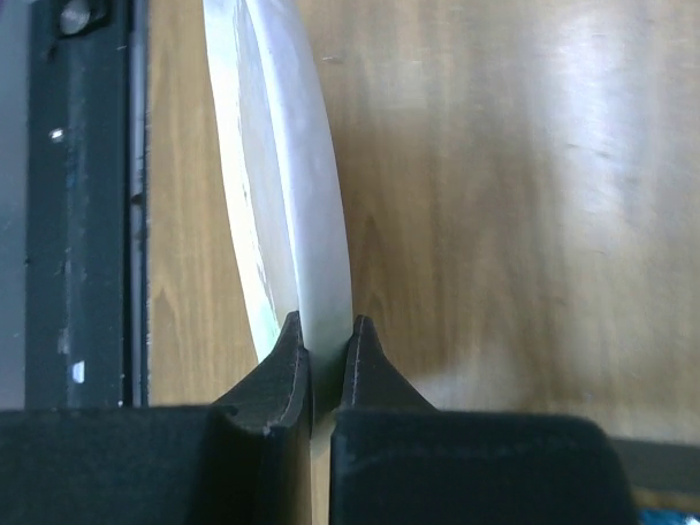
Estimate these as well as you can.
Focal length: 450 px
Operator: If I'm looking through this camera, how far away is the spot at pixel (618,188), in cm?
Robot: 20.9 cm
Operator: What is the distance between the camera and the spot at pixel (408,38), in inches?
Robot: 10.1 in
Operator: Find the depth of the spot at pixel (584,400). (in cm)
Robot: 21.1 cm
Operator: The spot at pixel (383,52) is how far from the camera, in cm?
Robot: 26.4 cm
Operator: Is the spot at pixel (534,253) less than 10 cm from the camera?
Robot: no
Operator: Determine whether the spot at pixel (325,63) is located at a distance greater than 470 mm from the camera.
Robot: no
